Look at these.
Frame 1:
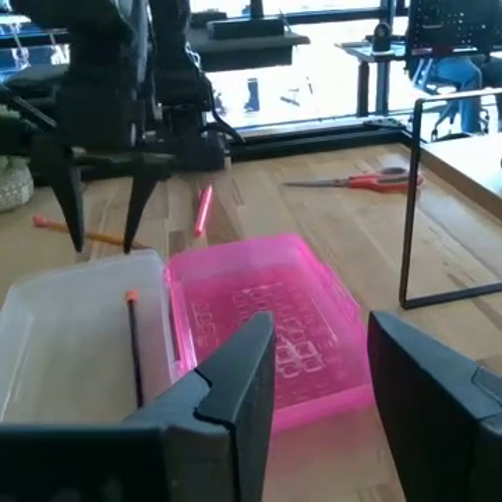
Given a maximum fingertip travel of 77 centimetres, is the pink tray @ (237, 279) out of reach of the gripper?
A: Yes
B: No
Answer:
B: No
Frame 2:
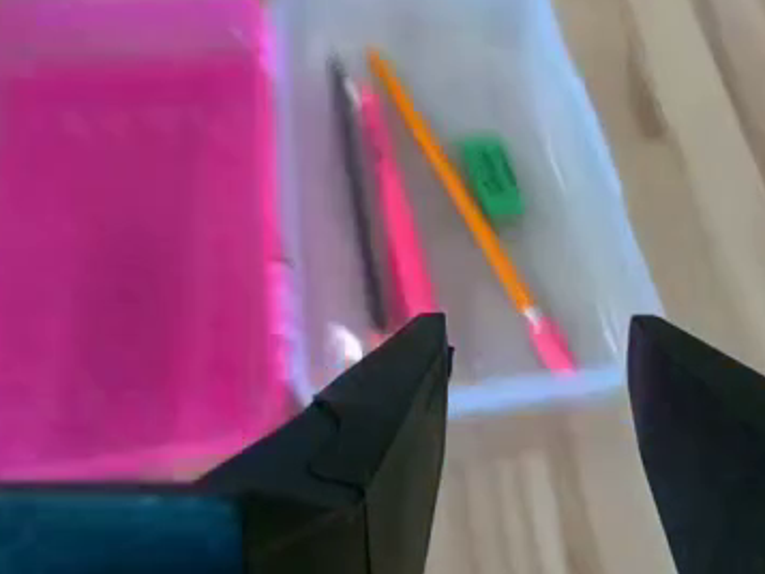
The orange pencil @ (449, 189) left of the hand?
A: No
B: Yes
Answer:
B: Yes
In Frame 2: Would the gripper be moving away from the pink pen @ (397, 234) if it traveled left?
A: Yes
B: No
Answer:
B: No
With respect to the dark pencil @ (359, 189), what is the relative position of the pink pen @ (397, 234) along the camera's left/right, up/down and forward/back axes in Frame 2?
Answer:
1.9 centimetres right / 1.9 centimetres down / 1.7 centimetres back.
